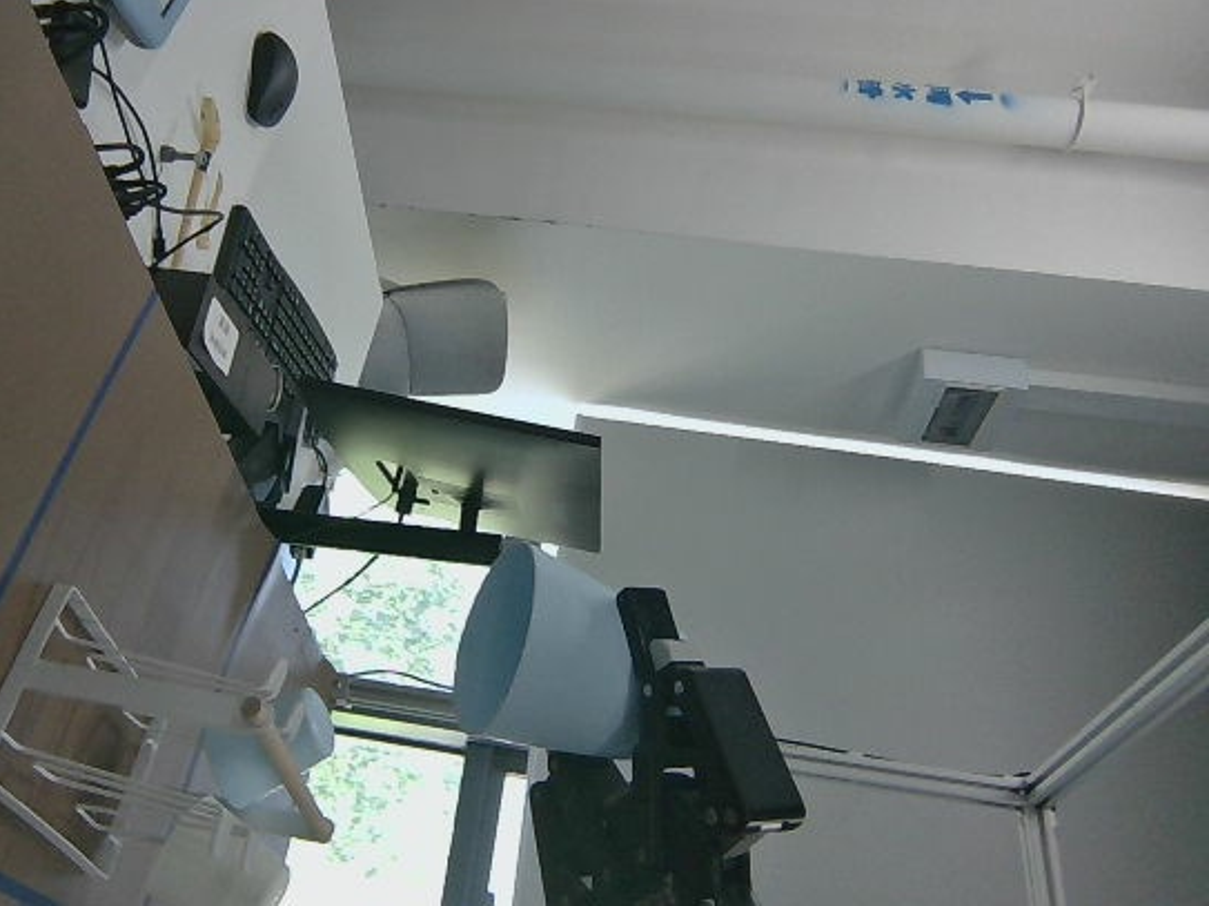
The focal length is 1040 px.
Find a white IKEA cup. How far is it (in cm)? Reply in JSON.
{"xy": [544, 655], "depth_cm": 40.7}
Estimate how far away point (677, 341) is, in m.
2.673
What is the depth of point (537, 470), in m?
1.117
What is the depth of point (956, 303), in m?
2.384
